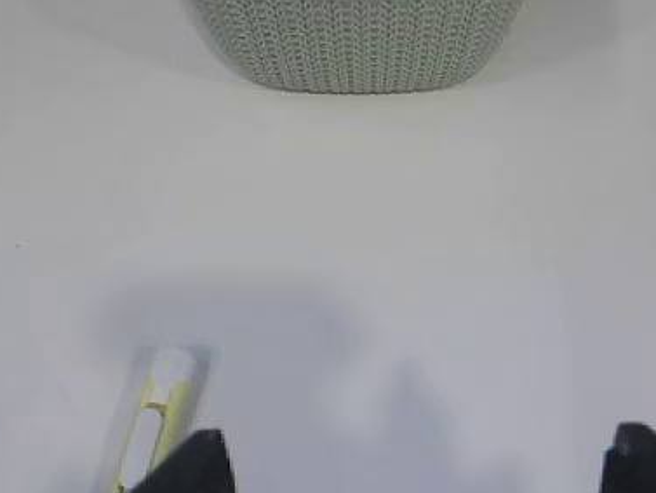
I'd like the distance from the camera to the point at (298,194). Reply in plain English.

The estimated depth of the point at (298,194) from the camera is 36.6 cm.

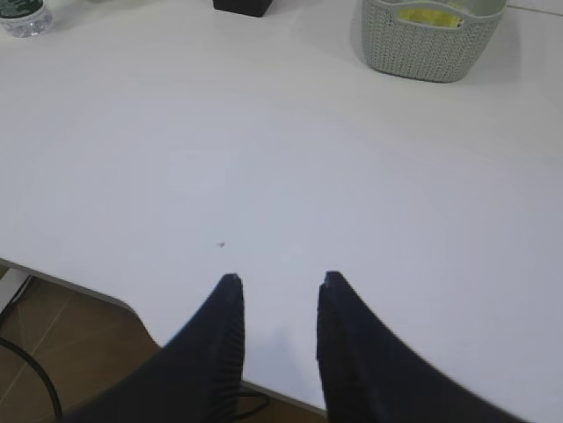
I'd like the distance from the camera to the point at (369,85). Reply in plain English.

The estimated depth of the point at (369,85) from the camera is 50.9 cm.

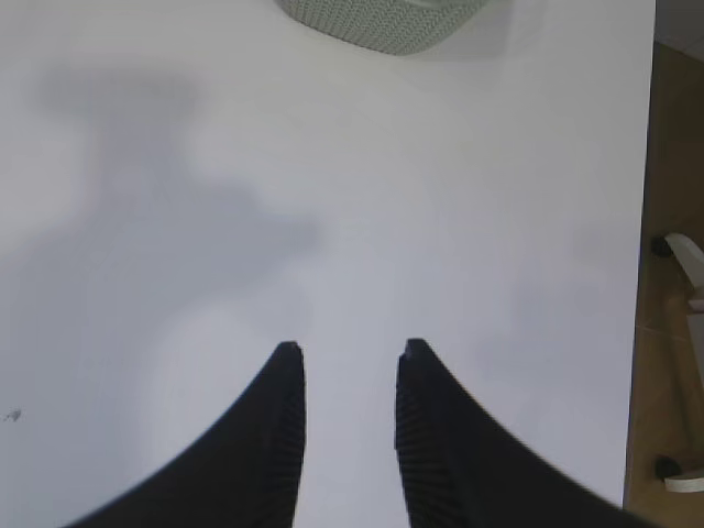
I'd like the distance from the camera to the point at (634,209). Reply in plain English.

The estimated depth of the point at (634,209) from the camera is 43.1 cm.

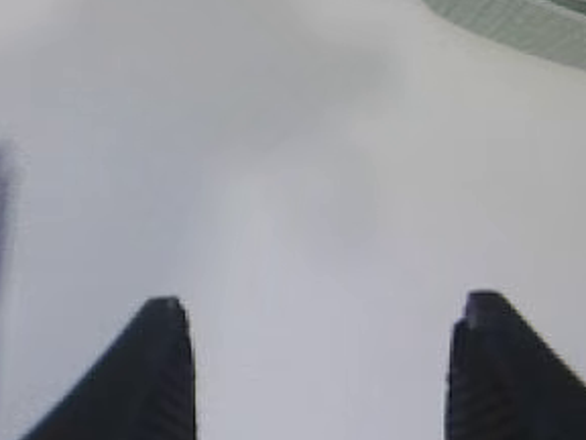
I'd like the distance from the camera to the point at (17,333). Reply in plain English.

The estimated depth of the point at (17,333) from the camera is 39.0 cm.

